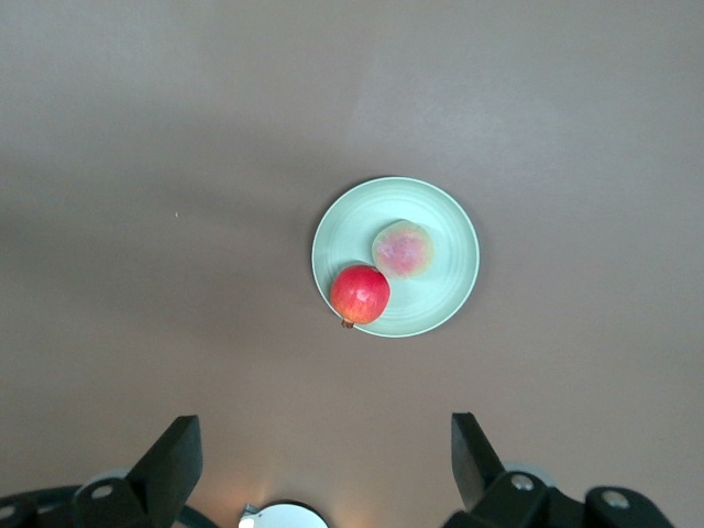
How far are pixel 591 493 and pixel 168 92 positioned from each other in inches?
24.59

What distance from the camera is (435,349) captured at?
24.86 inches

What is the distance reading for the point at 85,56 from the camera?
1.841ft

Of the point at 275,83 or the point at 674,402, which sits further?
the point at 674,402

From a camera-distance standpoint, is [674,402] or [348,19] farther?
[674,402]

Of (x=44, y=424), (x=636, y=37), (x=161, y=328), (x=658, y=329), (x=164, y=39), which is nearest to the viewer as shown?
(x=636, y=37)

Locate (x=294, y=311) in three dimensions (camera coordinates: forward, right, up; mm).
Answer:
(636, -90, -69)

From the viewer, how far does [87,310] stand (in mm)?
668

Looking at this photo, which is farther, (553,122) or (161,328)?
(161,328)

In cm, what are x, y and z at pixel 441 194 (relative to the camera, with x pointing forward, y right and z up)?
(55.5, 11.3, 9.3)

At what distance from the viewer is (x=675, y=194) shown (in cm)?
53.9

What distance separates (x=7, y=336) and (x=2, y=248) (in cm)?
15.2

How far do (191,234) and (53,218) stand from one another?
8.50 inches

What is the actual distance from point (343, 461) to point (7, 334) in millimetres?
592

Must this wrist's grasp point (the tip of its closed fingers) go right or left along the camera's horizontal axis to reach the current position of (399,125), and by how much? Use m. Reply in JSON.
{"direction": "right", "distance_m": 0.069}

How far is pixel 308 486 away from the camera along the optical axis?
0.724 m

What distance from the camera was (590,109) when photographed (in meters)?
0.522

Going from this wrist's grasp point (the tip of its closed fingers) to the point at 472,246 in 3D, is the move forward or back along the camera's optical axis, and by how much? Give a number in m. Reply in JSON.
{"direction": "forward", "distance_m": 0.408}

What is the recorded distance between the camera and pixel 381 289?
21.78 inches

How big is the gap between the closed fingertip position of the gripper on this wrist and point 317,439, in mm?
579

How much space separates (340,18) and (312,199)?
227 mm

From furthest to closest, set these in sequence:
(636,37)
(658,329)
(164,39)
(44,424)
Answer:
(44,424) → (658,329) → (164,39) → (636,37)

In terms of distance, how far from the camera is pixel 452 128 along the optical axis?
544mm

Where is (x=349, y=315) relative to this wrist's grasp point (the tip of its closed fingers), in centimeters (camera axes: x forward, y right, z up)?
(39.1, 0.4, -0.4)

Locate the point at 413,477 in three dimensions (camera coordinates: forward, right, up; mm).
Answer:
(699, 96, -350)

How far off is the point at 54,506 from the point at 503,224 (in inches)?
21.79

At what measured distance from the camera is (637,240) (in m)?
0.559
